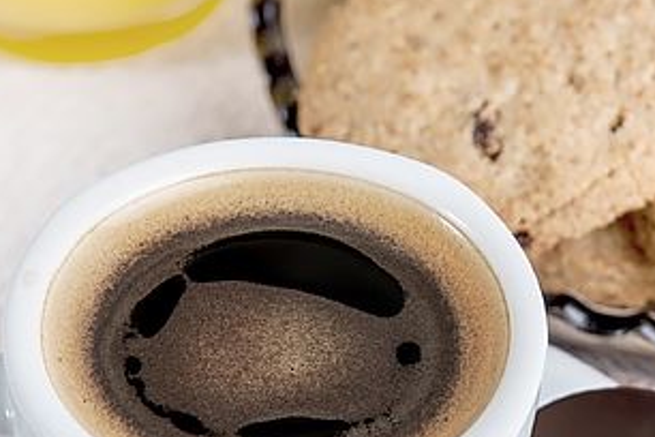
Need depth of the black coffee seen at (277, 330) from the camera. The depth is 349 mm.
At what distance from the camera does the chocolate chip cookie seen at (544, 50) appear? Looks like 437 mm.
